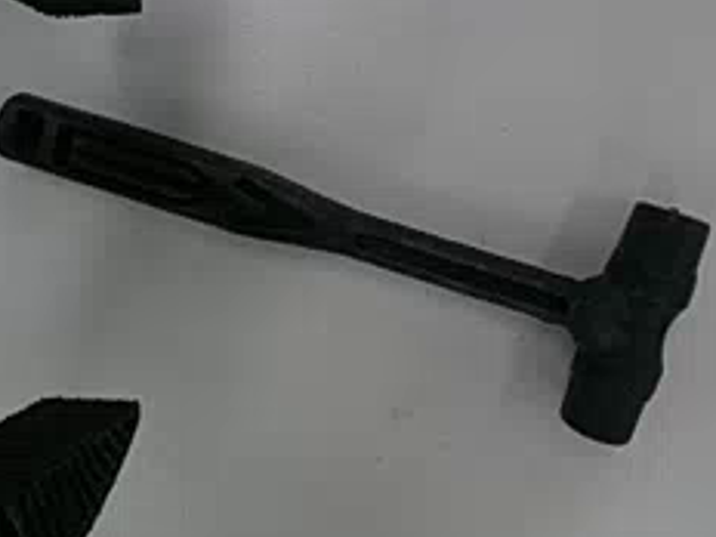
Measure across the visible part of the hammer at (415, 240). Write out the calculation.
Physical size ≈ 18.8 cm
Endpoints: (65, 105), (664, 336)
Size in the image = √((664 - 65)² + (336 - 105)²) = 642 px
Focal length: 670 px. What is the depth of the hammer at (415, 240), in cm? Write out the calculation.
Distance = focal length · physical size / size in the image = 670 · 18.8 / 642 = 19.6 cm
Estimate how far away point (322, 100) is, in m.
0.204
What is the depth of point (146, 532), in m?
0.224
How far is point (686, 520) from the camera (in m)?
0.219
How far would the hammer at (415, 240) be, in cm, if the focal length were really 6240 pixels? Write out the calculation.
Distance = focal length · physical size / size in the image = 6240 · 18.8 / 642 = 182.7 cm
